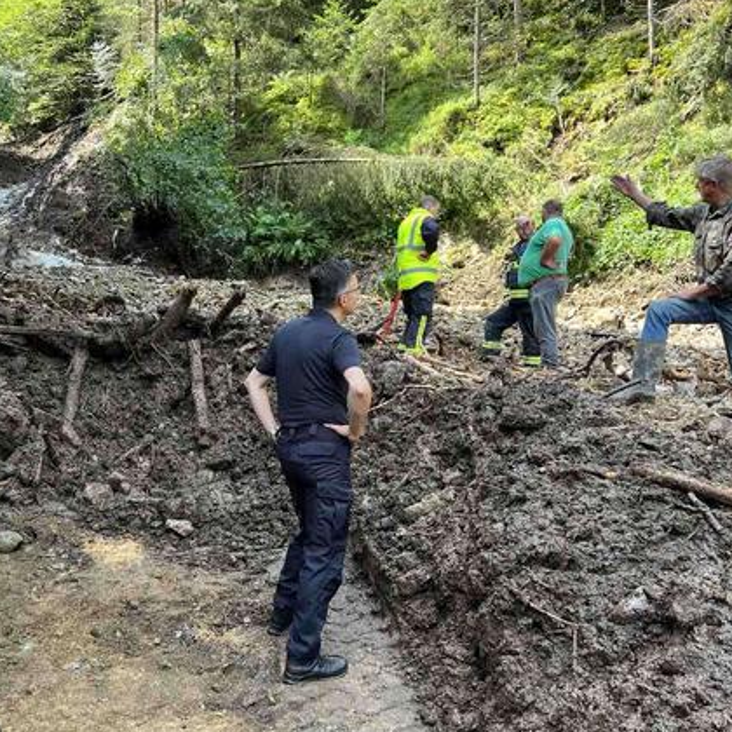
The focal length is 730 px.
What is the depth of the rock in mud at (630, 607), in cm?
349.6
